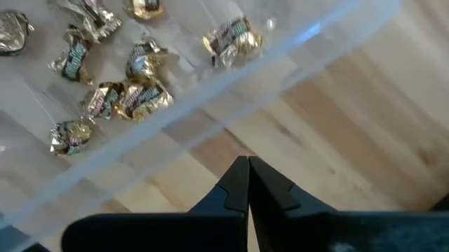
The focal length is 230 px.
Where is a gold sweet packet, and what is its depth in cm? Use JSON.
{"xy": [69, 66], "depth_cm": 20.1}
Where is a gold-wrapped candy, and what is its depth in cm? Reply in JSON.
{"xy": [233, 41], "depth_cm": 20.4}
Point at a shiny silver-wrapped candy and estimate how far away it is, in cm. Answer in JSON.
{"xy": [16, 27], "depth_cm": 20.3}
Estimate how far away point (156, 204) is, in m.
0.23
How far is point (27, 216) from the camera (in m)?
0.23
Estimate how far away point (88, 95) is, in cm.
21.2
